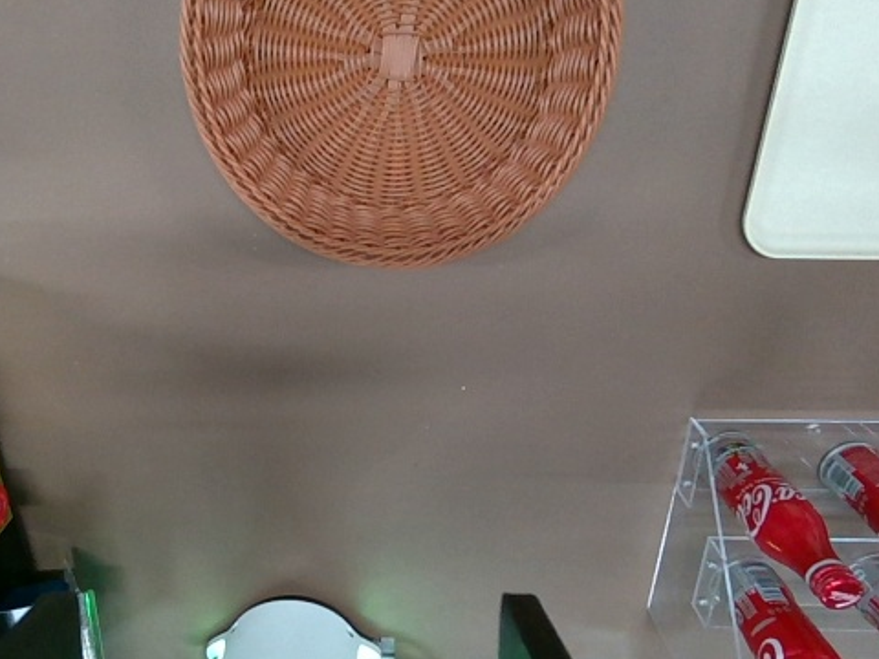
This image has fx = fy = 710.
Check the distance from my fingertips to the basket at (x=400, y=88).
445 millimeters

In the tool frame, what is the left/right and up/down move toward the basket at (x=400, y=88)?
right 52 millimeters / up 202 millimeters

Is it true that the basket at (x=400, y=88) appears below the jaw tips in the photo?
no

